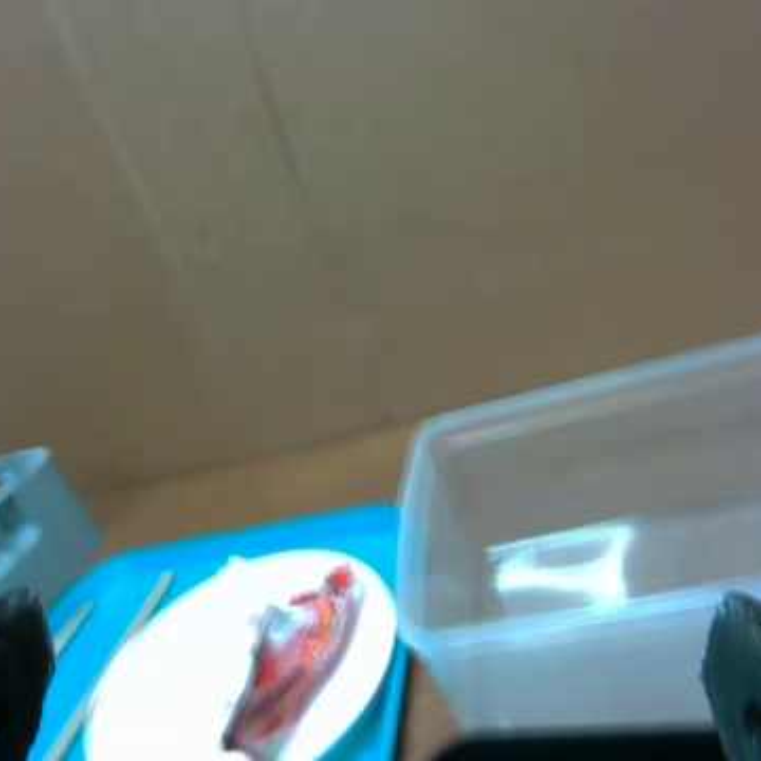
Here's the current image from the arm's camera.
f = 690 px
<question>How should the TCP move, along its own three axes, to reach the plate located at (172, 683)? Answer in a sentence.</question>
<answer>In the end effector's own frame, reaching the plate located at (172, 683) takes a move of 0.130 m left, 0.284 m down and 0.239 m forward.</answer>
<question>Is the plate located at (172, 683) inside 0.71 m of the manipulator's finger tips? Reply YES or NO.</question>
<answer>YES</answer>
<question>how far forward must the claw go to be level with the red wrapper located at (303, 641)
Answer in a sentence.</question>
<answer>Along the gripper's pointing direction, the red wrapper located at (303, 641) lies ahead of the fingertips by 0.231 m.</answer>
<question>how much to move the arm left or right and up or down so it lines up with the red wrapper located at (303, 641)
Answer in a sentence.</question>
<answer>In the wrist camera view, aligning the jaws with the red wrapper located at (303, 641) takes a move of 0.044 m left and 0.238 m down.</answer>
